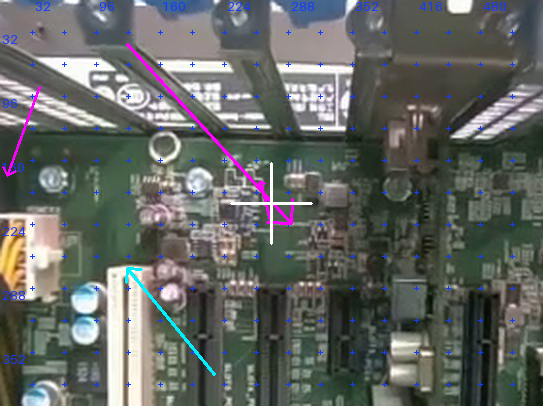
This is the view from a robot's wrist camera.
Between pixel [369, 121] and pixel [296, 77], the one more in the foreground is pixel [296, 77].
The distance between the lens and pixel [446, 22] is 12 cm.
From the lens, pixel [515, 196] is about 22 cm away.
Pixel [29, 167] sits 23 cm from the camera.
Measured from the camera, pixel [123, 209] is 23 cm away.
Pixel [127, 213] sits 23 cm from the camera.
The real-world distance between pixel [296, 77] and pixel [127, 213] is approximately 10 cm.
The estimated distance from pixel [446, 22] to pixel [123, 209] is 14 cm.
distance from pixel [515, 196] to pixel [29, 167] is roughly 14 cm
